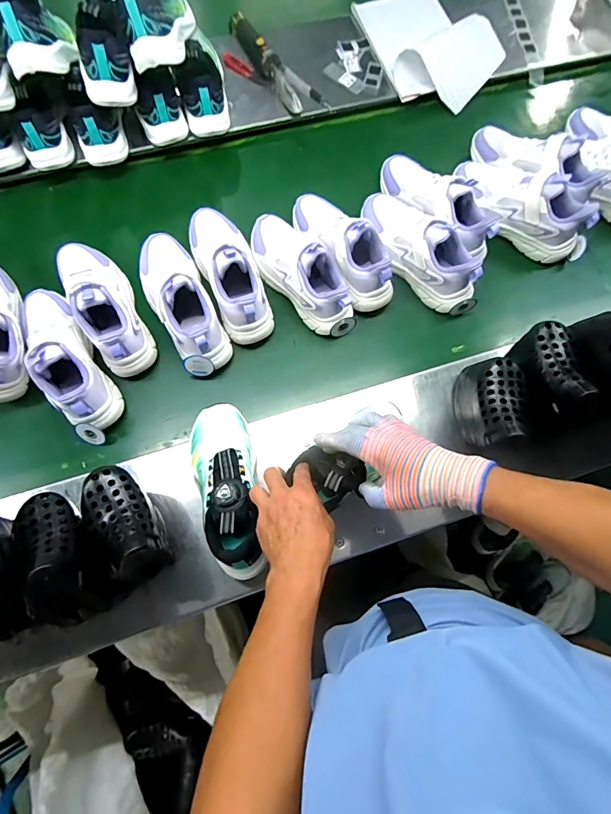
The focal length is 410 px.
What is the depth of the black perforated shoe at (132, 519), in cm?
51.6
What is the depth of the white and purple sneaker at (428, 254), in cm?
71.0
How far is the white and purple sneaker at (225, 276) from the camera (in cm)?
67.9
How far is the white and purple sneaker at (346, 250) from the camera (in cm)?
69.4
